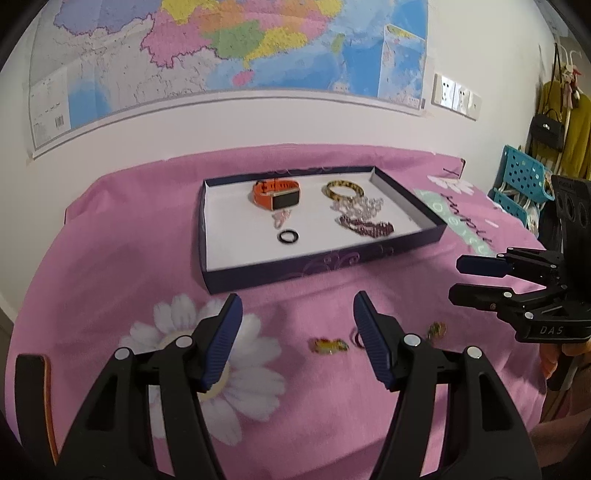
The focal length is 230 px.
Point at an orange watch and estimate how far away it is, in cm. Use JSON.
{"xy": [277, 194], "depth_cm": 29.1}
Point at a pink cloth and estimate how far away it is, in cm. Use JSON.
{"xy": [147, 221], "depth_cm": 27.1}
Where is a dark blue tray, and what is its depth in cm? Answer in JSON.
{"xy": [332, 264], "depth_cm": 21.8}
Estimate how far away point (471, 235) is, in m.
0.295
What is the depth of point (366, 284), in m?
0.214
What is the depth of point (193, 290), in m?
0.194
